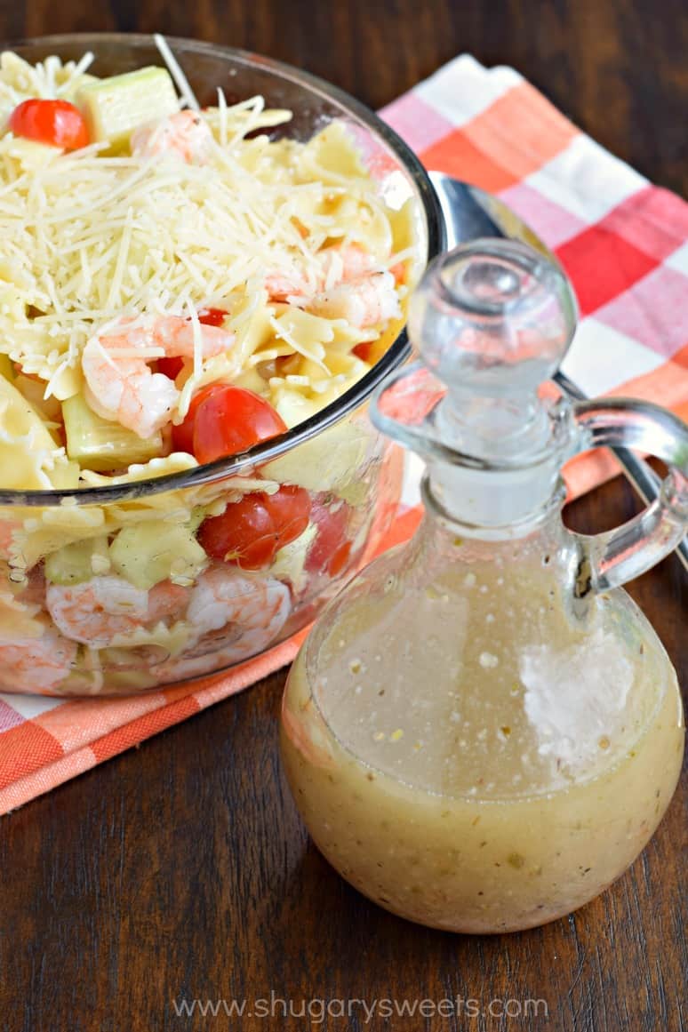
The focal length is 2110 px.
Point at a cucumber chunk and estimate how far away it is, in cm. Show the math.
Location: (103, 440)
Edges: (62, 416), (154, 457)
Span in pixels = √((154 - 62)² + (457 - 416)²) = 101 px
Real span ≈ 2.7 cm
Depth = focal length × real span / span in pixels = 2110 × 2.7 / 101 = 56.4 cm
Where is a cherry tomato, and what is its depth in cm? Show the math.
Location: (256, 527)
Edges: (205, 550), (309, 501)
Span in pixels = √((309 - 205)² + (550 - 501)²) = 115 px
Real span ≈ 3.1 cm
Depth = focal length × real span / span in pixels = 2110 × 3.1 / 115 = 56.9 cm
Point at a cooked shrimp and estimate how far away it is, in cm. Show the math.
Location: (133, 372)
Edges: (91, 405), (220, 326)
Span in pixels = √((220 - 91)² + (405 - 326)²) = 151 px
Real span ≈ 4.1 cm
Depth = focal length × real span / span in pixels = 2110 × 4.1 / 151 = 57.3 cm
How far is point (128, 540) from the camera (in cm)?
55.6
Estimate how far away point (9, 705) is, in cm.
61.1
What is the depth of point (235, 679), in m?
0.61
